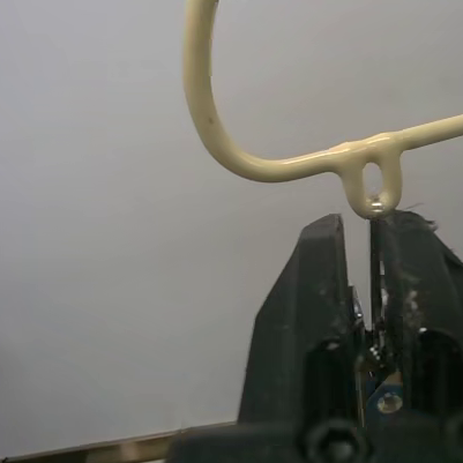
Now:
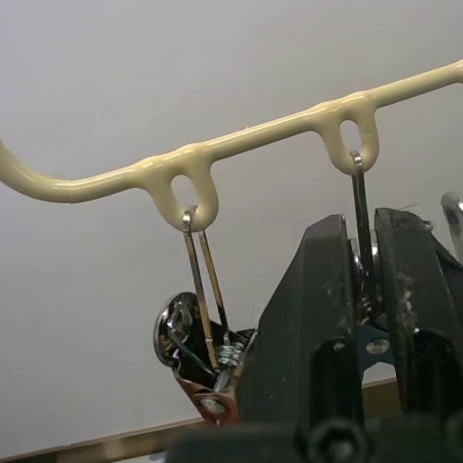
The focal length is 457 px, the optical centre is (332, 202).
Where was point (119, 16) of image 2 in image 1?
[165, 22]
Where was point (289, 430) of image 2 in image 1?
on the gripper
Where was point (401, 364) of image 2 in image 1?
on the gripper
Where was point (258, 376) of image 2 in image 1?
on the gripper
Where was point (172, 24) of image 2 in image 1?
[217, 31]
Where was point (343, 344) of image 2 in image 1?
on the gripper
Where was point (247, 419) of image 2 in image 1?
on the gripper
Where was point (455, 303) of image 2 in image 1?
on the gripper
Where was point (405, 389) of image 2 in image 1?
on the gripper
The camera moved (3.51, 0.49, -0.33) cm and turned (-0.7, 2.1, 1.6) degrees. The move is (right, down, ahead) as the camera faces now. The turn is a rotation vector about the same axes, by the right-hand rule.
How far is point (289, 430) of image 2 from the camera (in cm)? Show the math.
Same point in image 1: it moves with the camera, so can't triangulate
Depth ≈ 5.2 cm
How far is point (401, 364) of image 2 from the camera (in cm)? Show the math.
Same point in image 1: it moves with the camera, so can't triangulate
Depth ≈ 6.8 cm
